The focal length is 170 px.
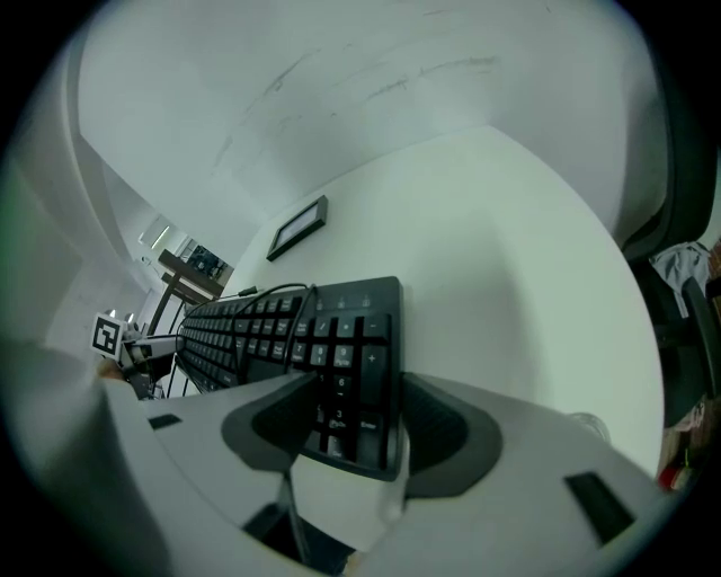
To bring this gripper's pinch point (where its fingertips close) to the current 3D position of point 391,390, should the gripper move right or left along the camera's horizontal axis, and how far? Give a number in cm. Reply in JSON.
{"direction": "right", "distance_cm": 2.6}

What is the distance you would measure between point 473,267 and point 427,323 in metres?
0.06

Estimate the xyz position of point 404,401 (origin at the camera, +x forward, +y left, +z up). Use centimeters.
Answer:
(9.2, -2.6, -7.0)

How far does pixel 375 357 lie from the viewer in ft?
0.34

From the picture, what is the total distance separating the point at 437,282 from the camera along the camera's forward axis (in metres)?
0.14

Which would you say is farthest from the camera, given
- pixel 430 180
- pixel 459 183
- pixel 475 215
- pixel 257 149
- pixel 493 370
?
pixel 257 149

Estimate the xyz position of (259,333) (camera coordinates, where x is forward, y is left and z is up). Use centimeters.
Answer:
(13.5, 9.1, -3.9)

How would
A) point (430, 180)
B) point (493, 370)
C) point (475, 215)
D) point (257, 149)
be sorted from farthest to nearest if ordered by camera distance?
point (257, 149), point (430, 180), point (475, 215), point (493, 370)

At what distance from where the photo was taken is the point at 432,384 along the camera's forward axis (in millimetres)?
79

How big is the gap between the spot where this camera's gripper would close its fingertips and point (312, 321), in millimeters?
44

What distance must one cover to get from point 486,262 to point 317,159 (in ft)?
1.55

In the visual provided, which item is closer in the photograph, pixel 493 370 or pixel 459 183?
pixel 493 370

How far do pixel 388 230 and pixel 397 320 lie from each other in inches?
5.13

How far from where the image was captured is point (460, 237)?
0.477 feet

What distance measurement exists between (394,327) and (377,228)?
5.82 inches

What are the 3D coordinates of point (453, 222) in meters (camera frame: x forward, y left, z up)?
(0.157, -0.095, 0.069)

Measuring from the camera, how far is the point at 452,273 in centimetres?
13.4

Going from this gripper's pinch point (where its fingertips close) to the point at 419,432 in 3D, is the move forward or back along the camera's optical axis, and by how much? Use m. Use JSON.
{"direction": "back", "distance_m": 0.034}

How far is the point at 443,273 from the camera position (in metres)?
0.14

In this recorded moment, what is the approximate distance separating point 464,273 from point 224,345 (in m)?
0.24

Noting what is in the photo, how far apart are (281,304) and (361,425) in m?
0.11

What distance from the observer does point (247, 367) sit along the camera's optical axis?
5.10 inches

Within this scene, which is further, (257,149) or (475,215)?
(257,149)

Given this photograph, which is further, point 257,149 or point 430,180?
point 257,149

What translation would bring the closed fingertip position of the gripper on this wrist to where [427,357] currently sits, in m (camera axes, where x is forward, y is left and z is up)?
(0.007, -0.054, 0.003)

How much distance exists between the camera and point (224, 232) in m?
0.68

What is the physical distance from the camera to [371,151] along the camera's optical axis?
0.35 metres
